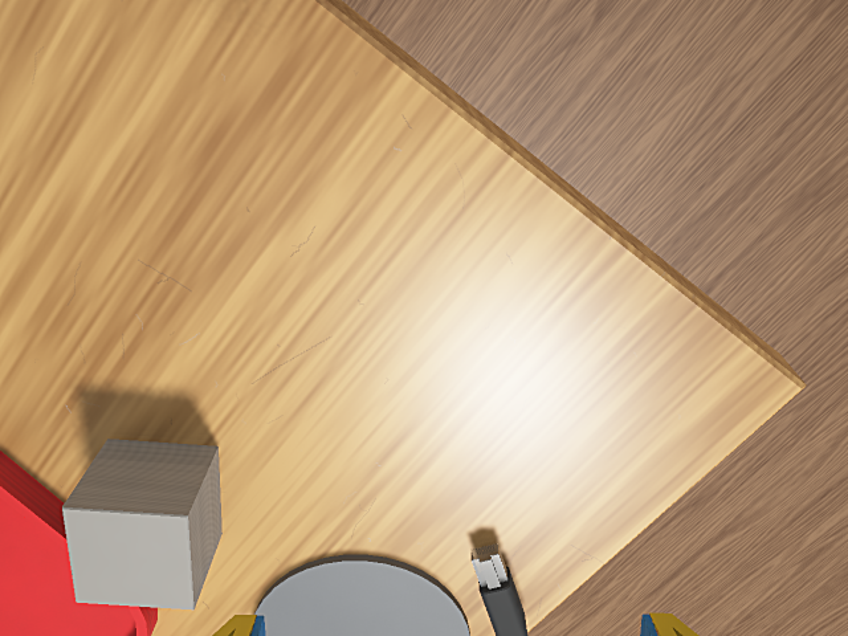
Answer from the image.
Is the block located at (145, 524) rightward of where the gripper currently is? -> Nope.
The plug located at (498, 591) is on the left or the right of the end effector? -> right
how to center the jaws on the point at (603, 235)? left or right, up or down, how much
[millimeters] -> right 57; up 39
